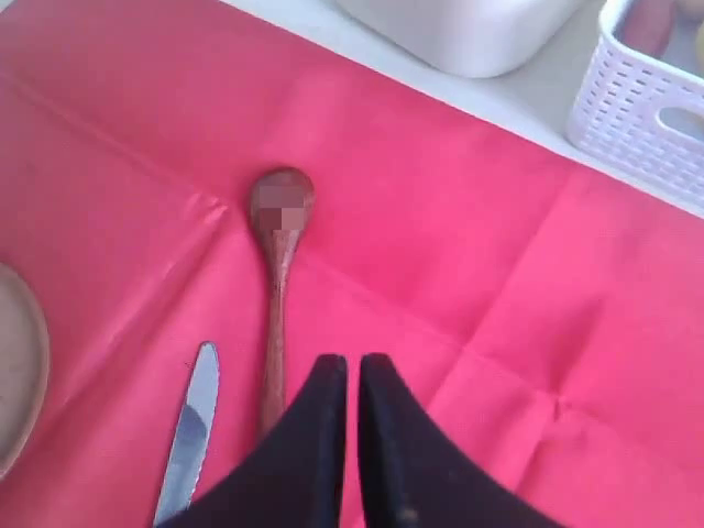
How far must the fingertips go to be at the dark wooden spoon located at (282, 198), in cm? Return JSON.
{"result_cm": 20}
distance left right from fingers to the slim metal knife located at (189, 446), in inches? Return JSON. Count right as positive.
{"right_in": -3}
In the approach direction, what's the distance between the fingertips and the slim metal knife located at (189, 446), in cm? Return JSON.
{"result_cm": 12}
